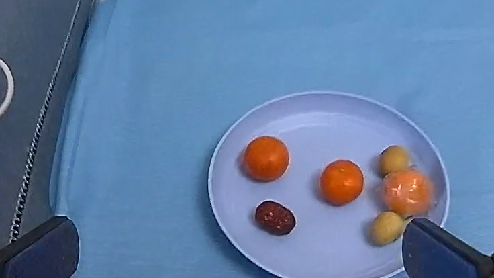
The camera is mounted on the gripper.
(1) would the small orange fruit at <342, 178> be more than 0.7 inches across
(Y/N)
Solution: Y
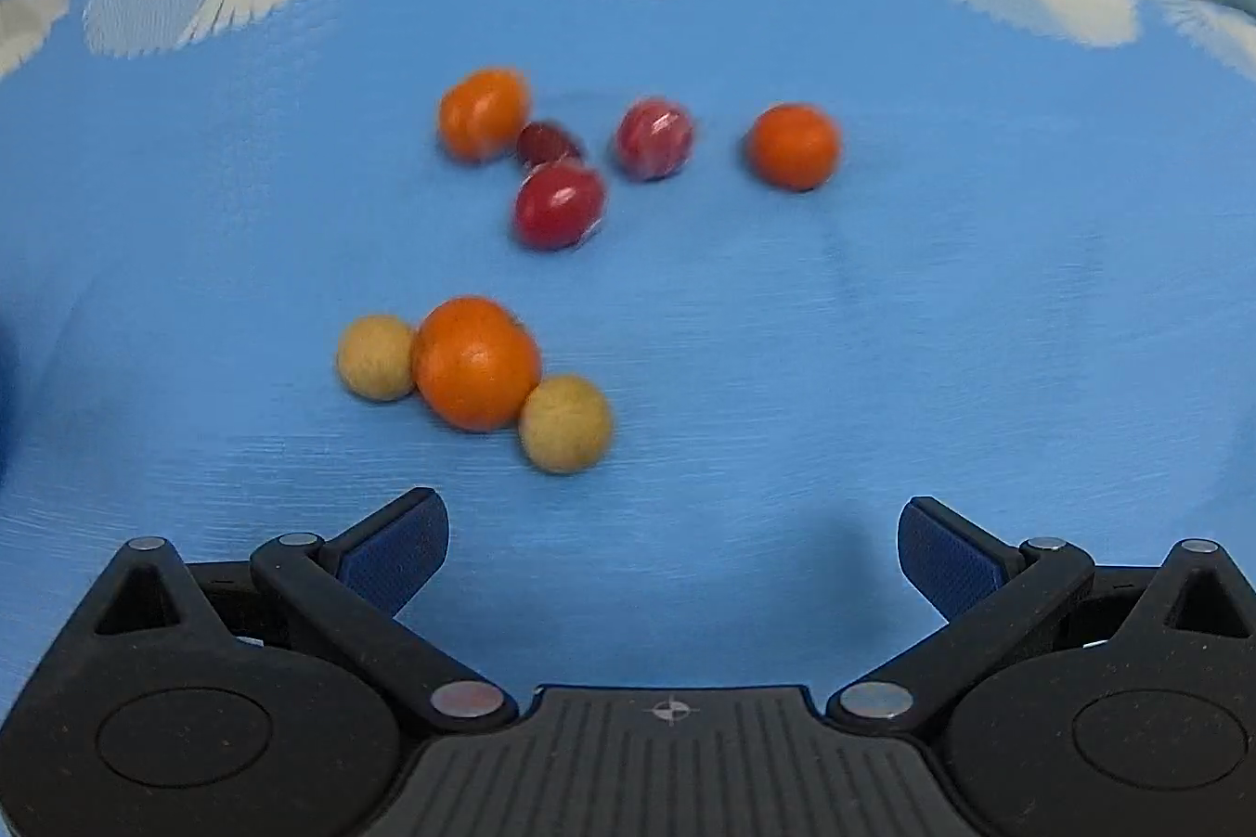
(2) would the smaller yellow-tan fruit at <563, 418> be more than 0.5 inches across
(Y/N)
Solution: Y
